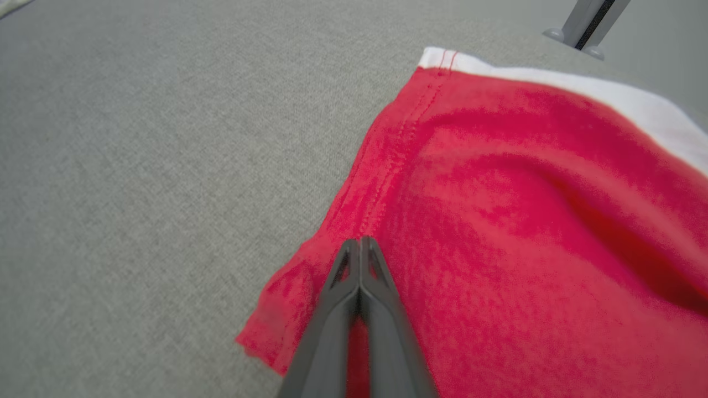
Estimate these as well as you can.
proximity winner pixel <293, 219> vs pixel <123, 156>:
Pixel <293, 219>
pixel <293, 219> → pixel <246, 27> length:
173 millimeters
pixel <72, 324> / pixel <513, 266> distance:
179 millimeters
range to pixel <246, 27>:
199 millimeters
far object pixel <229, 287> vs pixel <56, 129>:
Pixel <56, 129>
